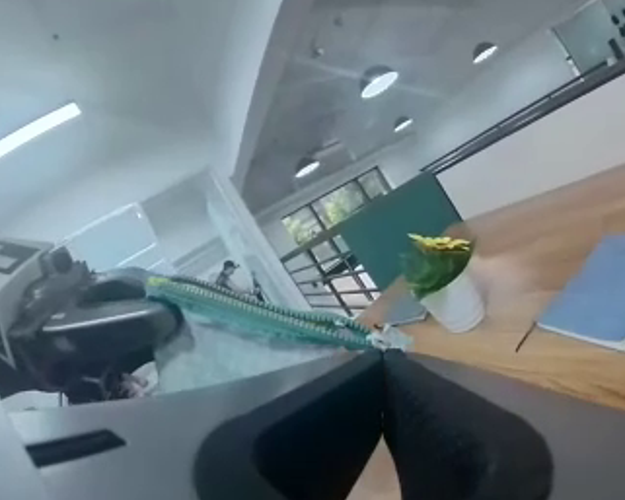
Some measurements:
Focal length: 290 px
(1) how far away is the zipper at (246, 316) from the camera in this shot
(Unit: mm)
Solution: I'd estimate 188 millimeters.
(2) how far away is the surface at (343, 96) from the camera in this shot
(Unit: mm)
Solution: I'd estimate 4628 millimeters.
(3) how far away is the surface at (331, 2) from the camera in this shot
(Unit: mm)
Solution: I'd estimate 2917 millimeters.
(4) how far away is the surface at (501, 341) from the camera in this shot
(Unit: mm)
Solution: I'd estimate 356 millimeters.
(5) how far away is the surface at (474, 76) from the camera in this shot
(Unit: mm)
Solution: I'd estimate 4738 millimeters.
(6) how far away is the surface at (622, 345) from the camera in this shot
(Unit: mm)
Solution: I'd estimate 191 millimeters.
